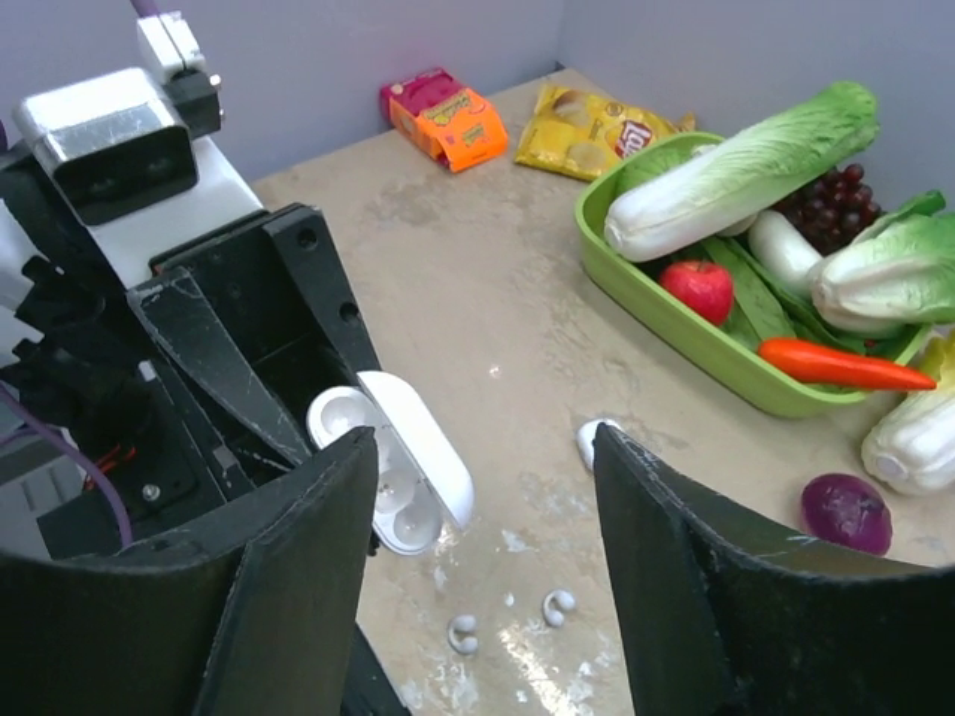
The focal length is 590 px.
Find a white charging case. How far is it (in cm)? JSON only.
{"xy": [426, 485], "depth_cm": 21.1}
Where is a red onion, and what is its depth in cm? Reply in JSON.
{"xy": [846, 513], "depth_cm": 48.3}
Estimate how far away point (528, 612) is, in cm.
46.9
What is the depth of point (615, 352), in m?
0.62
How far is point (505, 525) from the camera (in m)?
0.51
